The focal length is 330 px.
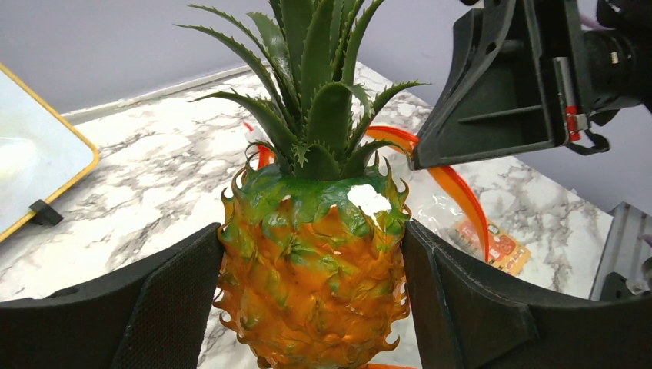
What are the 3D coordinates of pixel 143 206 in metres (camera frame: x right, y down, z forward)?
(-0.239, 0.023, 0.425)

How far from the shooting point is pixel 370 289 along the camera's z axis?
0.08 metres

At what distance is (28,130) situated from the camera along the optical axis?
0.38 metres

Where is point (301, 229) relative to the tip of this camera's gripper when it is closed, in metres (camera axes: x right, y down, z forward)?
(-0.003, -0.004, -0.030)

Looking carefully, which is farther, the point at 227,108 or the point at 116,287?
the point at 227,108

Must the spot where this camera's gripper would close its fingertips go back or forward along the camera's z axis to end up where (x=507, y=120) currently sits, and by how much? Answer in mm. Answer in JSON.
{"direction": "forward", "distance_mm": 48}

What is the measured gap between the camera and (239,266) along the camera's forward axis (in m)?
0.13

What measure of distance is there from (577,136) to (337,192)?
0.15 metres

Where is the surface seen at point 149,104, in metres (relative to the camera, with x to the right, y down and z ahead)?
(-0.306, -0.143, 0.564)

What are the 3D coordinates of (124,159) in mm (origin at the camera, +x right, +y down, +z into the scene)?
(-293, -42, 472)

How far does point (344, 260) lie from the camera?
98 millimetres

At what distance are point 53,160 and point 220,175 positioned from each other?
193 millimetres

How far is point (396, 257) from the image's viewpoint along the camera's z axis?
136 mm

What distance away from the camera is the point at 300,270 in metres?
0.12

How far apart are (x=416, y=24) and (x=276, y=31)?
71.8 cm

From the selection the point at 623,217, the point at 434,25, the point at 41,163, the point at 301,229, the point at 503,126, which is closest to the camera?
the point at 301,229

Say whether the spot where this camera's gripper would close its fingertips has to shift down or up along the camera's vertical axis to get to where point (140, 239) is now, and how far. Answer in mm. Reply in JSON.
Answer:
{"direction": "down", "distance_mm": 42}

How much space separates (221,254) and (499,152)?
0.528ft

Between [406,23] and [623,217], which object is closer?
[623,217]

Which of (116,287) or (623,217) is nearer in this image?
(116,287)

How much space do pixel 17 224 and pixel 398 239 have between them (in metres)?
0.41

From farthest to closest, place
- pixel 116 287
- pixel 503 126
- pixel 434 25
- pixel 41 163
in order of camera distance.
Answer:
pixel 434 25 > pixel 41 163 > pixel 503 126 > pixel 116 287

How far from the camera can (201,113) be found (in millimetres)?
577

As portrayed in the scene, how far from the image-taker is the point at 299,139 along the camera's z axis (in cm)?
12.9

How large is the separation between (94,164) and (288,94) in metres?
0.41

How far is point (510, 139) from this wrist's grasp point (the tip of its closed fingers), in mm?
134

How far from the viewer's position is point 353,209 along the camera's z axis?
0.415 feet
